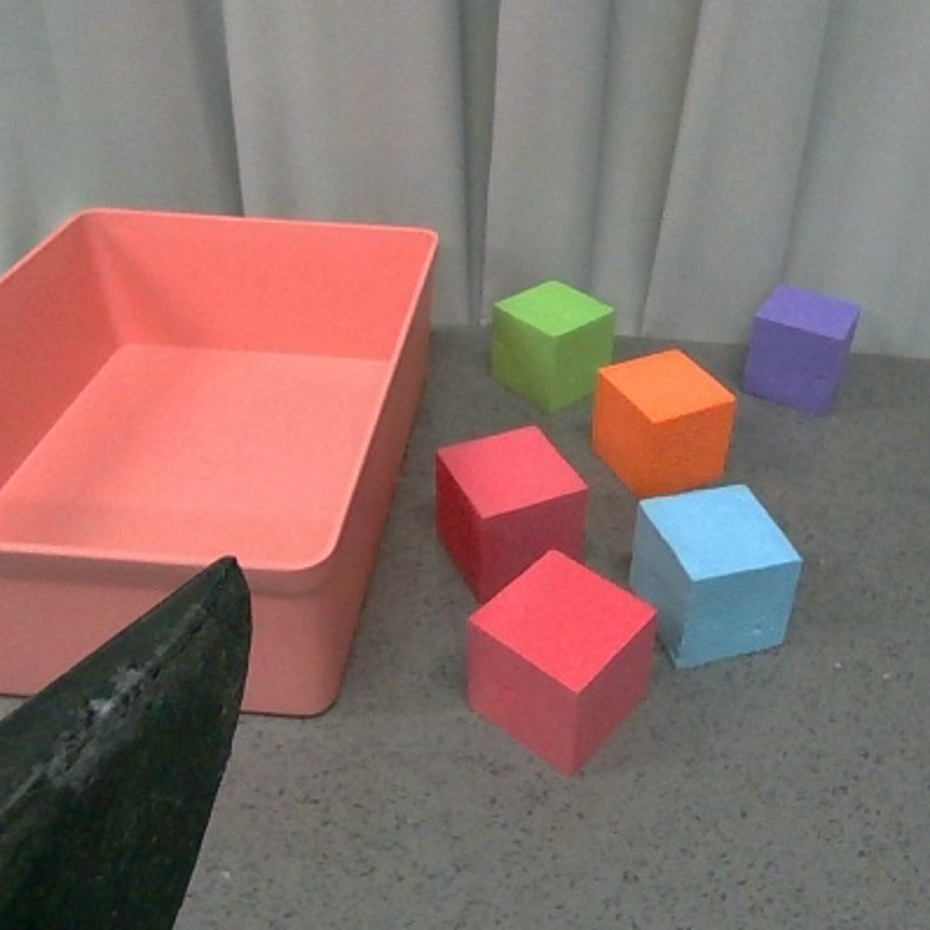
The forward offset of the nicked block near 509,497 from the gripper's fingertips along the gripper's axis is 30 centimetres.
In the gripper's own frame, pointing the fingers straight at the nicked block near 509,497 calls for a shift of 3 centimetres to the left and 19 centimetres down.
